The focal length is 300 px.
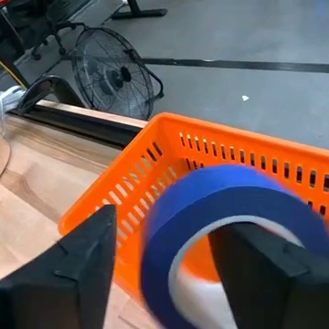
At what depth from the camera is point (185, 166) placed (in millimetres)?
239

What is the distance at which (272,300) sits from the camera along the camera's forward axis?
6.8 cm

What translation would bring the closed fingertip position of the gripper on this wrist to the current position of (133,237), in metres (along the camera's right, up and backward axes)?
(-0.025, -0.037, -0.113)

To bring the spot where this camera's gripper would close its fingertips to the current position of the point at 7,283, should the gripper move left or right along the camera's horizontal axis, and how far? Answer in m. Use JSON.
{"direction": "left", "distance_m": 0.020}

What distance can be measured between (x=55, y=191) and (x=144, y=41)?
2.512 m

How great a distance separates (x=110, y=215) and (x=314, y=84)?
1620 millimetres

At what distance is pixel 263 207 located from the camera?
0.087m

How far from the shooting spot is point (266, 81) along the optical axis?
5.304 feet

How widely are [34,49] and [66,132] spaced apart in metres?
3.429

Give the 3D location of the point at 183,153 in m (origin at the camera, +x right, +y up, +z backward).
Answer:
(0.014, 0.008, -0.229)

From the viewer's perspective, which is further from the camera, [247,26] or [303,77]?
[247,26]

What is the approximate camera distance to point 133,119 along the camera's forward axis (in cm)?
32.1

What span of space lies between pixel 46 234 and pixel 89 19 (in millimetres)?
3775

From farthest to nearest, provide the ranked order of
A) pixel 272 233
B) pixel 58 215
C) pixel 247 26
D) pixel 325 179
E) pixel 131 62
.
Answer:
pixel 247 26
pixel 131 62
pixel 58 215
pixel 325 179
pixel 272 233

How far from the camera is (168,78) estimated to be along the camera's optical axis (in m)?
1.982

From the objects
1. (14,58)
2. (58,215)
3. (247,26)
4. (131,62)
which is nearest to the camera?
(58,215)

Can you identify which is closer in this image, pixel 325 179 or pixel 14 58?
pixel 325 179

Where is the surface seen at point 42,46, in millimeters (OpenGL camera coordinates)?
(-1433, 1388, -3358)

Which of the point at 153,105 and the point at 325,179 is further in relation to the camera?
the point at 153,105

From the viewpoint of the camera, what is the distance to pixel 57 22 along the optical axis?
3.387 metres

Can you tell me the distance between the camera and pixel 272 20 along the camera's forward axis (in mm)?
2033

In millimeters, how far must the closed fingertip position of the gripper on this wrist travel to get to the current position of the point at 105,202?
102

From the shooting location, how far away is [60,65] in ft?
9.037

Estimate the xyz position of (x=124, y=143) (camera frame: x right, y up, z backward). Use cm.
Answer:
(-4.1, 2.2, -29.7)

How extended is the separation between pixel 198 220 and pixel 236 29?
7.586ft

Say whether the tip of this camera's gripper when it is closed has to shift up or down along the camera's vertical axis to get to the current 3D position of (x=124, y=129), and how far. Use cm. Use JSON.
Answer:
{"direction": "up", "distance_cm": 5.5}
